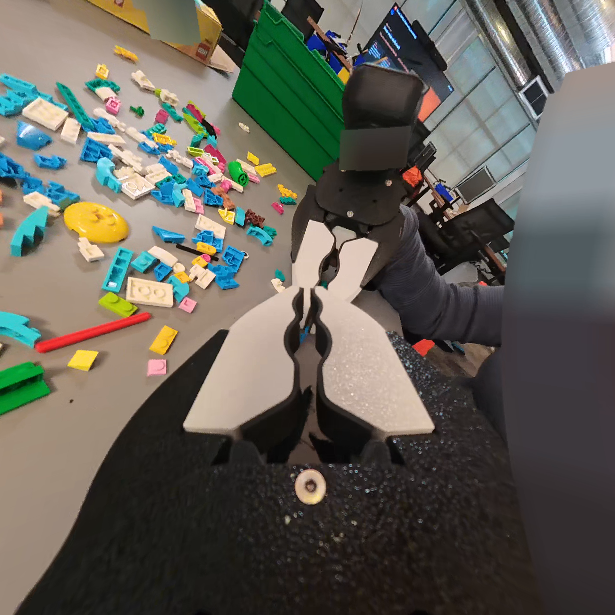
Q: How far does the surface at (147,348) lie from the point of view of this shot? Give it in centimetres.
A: Around 14.3 centimetres
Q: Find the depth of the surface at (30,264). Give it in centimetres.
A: Around 12.9 centimetres
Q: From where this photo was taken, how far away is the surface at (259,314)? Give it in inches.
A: Around 4.1 inches
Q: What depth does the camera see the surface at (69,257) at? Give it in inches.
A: Around 5.6 inches
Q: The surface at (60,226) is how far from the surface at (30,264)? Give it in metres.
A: Around 0.032 metres
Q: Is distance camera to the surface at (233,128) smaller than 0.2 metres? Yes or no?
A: No
